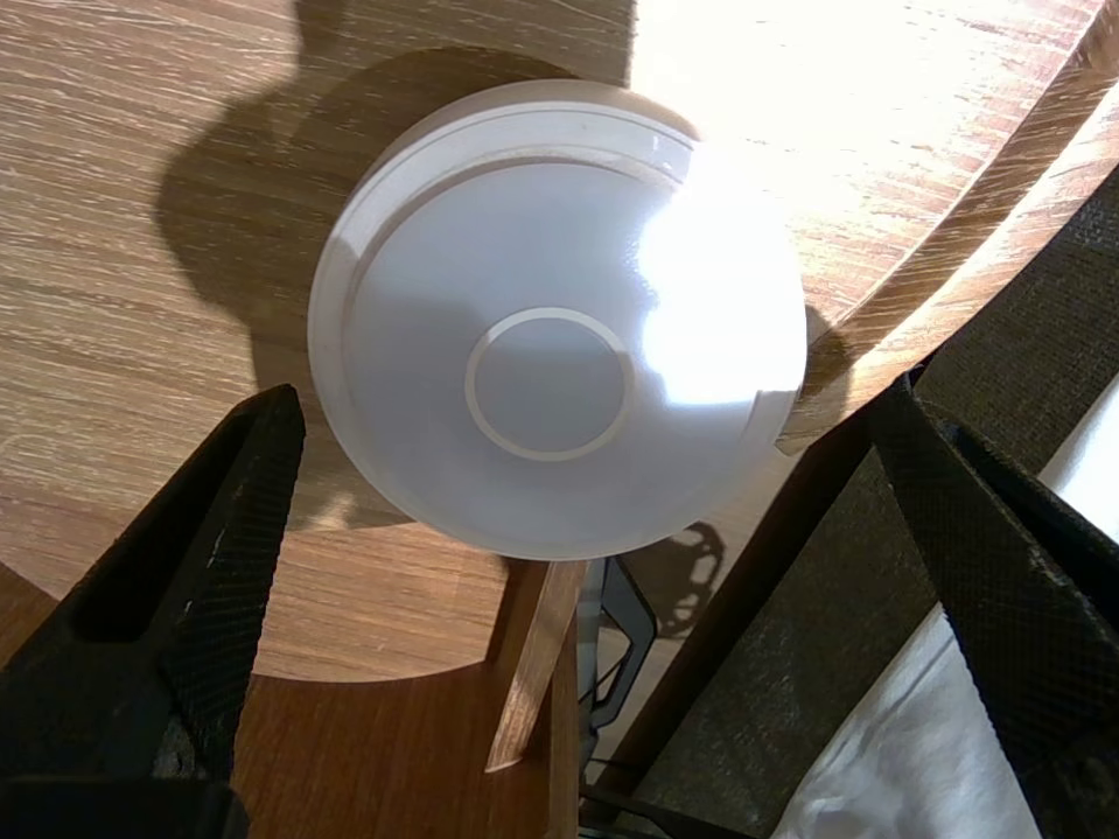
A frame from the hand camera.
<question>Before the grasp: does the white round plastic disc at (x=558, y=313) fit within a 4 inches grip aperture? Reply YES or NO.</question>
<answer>YES.</answer>
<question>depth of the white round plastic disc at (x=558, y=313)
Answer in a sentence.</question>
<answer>Looking through the camera, the white round plastic disc at (x=558, y=313) is about 4.3 inches away.</answer>
